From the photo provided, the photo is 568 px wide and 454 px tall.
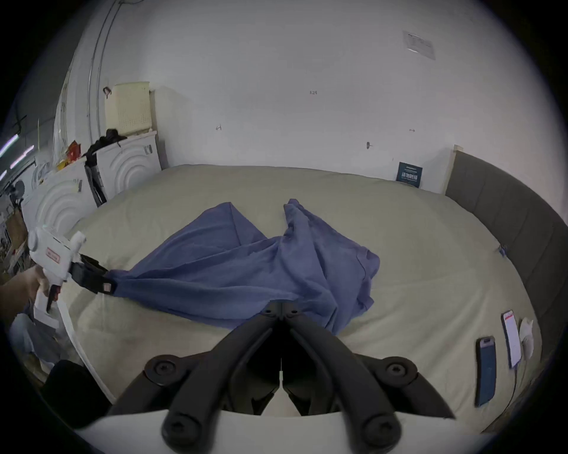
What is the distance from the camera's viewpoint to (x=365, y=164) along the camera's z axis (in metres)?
0.90

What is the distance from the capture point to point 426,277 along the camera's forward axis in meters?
0.27

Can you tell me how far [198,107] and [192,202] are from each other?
921 mm

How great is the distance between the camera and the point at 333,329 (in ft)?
0.62

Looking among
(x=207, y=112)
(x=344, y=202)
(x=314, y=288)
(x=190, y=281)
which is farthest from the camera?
(x=207, y=112)

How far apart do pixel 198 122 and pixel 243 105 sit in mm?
393

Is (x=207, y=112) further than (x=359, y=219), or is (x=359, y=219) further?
(x=207, y=112)

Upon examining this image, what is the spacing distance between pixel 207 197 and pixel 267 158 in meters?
0.60

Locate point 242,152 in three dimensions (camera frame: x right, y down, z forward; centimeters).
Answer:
(-28.2, -51.0, 105.2)

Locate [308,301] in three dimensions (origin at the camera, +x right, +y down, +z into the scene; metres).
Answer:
(0.032, 0.099, 0.209)

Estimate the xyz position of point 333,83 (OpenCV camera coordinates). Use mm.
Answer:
(280, -812, 688)

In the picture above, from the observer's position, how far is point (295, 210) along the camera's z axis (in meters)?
0.40

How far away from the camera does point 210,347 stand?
182mm

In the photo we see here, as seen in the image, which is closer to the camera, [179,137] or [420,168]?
[420,168]

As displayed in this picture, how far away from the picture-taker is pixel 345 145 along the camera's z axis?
0.88 m

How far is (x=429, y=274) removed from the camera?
0.27 metres

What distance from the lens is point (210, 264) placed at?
297 millimetres

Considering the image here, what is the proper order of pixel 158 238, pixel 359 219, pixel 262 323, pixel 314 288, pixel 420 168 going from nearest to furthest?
pixel 262 323, pixel 314 288, pixel 158 238, pixel 359 219, pixel 420 168

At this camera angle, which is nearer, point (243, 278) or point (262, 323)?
point (262, 323)

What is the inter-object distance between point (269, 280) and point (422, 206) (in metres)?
0.69

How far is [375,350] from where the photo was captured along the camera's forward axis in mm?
175

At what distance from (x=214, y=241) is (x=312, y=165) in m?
0.82

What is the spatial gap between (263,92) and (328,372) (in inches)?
45.87
